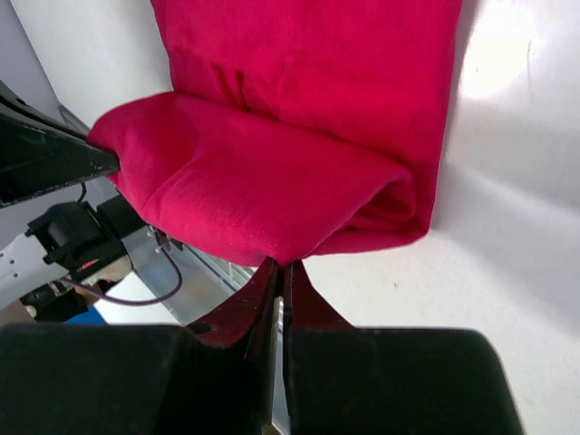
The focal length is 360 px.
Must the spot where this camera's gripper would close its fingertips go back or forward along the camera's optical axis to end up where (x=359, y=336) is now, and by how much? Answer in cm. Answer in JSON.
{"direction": "back", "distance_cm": 11.6}

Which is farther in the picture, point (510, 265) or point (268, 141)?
point (268, 141)

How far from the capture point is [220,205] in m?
0.172

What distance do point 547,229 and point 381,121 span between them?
0.286 feet

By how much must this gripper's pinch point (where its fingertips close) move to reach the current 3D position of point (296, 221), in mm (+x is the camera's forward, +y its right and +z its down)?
(-4, 5, -16)

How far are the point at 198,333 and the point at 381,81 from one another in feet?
0.463

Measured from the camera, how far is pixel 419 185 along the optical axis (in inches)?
7.03

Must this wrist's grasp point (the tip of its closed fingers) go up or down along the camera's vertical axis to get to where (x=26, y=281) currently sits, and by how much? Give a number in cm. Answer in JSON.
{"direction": "down", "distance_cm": 6.7}

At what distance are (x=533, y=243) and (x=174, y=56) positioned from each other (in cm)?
26.2

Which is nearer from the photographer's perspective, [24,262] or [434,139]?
[434,139]

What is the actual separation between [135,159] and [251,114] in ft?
0.274

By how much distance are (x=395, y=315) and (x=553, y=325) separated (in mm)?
105

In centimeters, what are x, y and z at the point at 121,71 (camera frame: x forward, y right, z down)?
(37.9, -18.9, -15.5)

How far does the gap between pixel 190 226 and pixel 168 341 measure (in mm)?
156

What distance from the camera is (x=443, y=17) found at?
13.1 cm

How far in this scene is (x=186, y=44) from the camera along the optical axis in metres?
0.247

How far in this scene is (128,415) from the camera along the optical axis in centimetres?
2.9

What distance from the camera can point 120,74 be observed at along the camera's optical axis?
0.387m

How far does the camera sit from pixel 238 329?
7.2 centimetres

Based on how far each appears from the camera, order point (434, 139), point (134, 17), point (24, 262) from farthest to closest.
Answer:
point (24, 262) → point (134, 17) → point (434, 139)

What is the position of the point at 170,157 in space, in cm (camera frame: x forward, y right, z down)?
(22.6, -8.0, -3.7)

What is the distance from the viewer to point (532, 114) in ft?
0.431

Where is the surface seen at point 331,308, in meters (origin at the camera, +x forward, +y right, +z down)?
(0.089, 0.008, 0.023)

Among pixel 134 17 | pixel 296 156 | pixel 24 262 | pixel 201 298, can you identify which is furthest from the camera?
pixel 201 298

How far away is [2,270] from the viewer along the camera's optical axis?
1.458 feet

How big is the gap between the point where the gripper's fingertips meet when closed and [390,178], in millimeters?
65

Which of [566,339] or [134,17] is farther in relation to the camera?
[134,17]
